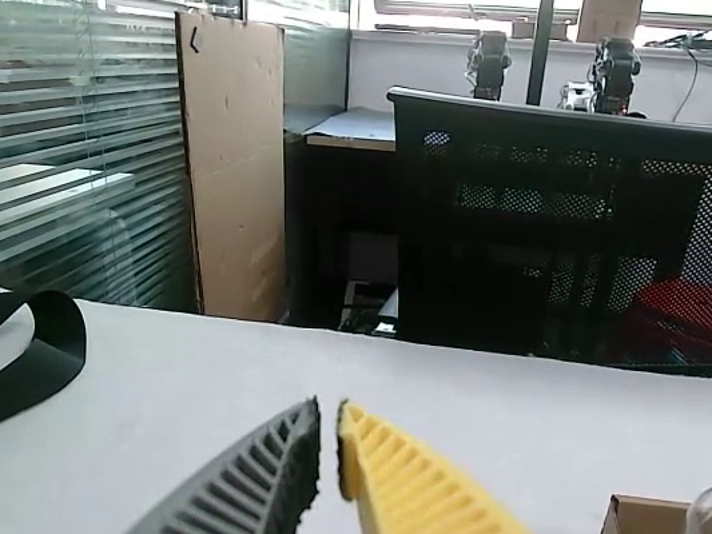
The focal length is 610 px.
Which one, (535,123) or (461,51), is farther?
(461,51)

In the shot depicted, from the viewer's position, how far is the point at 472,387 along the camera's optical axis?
16.38 inches

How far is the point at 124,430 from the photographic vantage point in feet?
1.161

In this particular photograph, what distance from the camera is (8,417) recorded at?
0.368 metres

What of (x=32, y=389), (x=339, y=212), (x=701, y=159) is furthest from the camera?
(x=339, y=212)

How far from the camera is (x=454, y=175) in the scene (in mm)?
641

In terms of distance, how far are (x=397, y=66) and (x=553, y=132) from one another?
4.370ft

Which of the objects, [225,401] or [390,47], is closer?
[225,401]

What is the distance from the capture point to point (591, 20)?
156.8cm

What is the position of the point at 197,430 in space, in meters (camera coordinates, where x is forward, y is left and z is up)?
(0.358, 0.095, -0.097)

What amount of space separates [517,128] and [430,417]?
13.53 inches

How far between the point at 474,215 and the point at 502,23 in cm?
136.0

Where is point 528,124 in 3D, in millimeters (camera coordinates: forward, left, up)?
(605, -171, 141)

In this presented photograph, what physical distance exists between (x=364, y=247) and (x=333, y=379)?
4.065 ft

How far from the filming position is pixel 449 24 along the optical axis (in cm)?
184.7

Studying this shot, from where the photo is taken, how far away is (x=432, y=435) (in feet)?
1.213

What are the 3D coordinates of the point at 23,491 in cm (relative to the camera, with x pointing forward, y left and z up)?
(31.1, 17.2, -11.7)

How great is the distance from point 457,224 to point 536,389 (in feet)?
0.903

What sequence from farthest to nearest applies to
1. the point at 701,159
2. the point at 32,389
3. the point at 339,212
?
the point at 339,212
the point at 701,159
the point at 32,389

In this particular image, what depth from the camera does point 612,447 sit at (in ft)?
1.235

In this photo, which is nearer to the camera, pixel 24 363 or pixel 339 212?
pixel 24 363

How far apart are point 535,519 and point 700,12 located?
1.896 m

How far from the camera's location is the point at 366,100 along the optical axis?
74.75 inches
